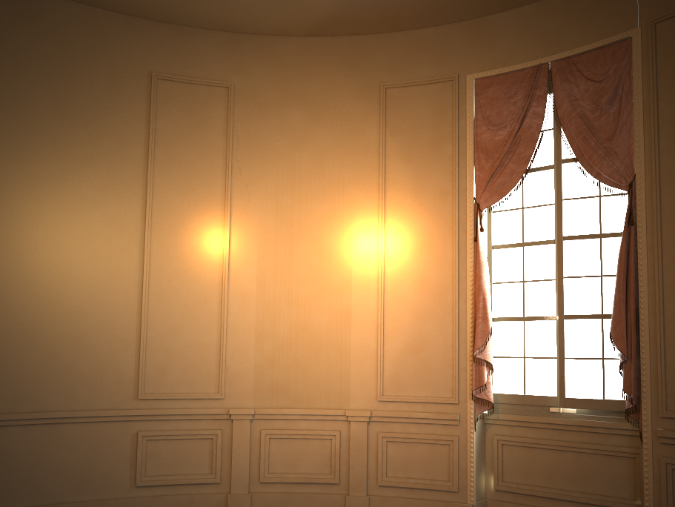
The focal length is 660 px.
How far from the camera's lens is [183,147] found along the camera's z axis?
5.89 m

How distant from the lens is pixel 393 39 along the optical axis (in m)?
6.03

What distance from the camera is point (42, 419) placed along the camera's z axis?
16.8 feet

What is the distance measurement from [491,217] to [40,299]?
3.76 metres

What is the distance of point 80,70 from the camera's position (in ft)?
18.5

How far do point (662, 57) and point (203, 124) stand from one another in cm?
372

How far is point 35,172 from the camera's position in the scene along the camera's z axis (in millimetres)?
5343

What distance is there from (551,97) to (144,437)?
440 centimetres

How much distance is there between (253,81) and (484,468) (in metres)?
3.98

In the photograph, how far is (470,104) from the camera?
223 inches

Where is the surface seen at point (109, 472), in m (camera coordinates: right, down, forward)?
(-1.86, 1.78, 5.31)

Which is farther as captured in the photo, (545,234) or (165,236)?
(165,236)

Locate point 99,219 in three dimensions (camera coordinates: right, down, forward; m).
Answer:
(-1.97, -0.28, 5.55)

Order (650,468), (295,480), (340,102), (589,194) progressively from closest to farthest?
1. (650,468)
2. (589,194)
3. (295,480)
4. (340,102)

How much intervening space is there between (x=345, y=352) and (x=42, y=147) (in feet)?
9.77

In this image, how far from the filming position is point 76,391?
5283 millimetres

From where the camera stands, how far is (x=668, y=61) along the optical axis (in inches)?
182

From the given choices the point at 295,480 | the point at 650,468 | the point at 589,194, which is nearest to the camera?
the point at 650,468

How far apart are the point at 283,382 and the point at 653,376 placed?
296 centimetres

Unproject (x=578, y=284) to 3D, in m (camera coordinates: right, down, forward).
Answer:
(1.87, 0.24, 5.04)

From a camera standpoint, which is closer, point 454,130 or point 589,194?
point 589,194

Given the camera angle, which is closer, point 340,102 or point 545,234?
point 545,234

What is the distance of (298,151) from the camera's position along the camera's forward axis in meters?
6.01
